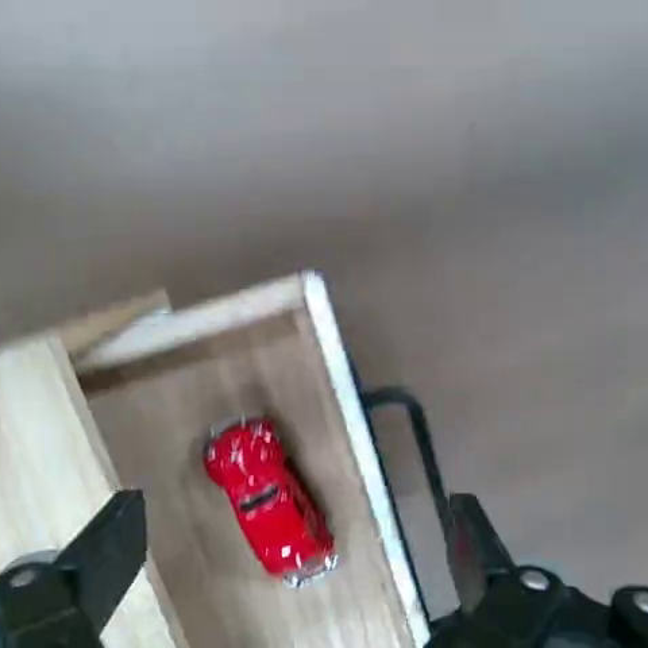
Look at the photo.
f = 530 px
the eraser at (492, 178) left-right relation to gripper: Not in the image.
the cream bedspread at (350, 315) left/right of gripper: Not visible.
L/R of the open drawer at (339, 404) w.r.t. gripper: Right.
